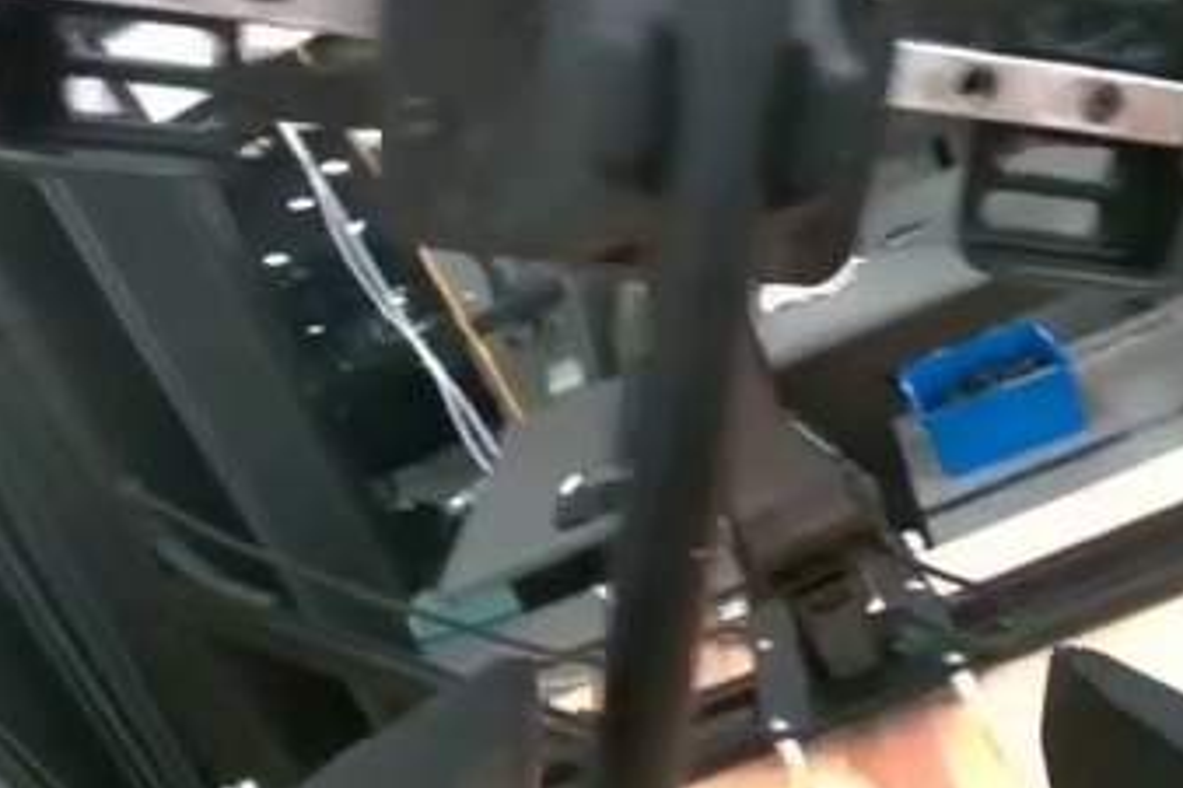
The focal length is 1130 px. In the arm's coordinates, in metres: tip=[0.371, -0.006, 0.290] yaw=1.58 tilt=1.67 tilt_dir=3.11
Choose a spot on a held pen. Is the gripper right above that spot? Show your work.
Held pen: pixel (670, 467)
Where the gripper would land: (790, 695)
Gap right in the picture ~ -0.002 m
Gap up in the picture ~ -0.003 m
Picture right, in the arm's axes = (cos(yaw), sin(yaw)) = (cos(1.58), sin(1.58)) = (-0.009, 1.000)
Picture up, in the arm's axes = (-sin(yaw), cos(yaw)) = (-1.000, -0.009)
Move = gap right * picture right + gap up * picture up = -0.002 * (-0.009, 1.000) + (-0.003) * (-1.000, -0.009) = (0.003, -0.002) m
Target = tip + move = (0.371, -0.006) + (0.003, -0.002) = (0.374, -0.008) m
Distance to move = sqrt(0.003**2 + (-0.002)**2) = 0.004 m
Lined up (within 0.02 m)? 0.004 < 0.02, so yes
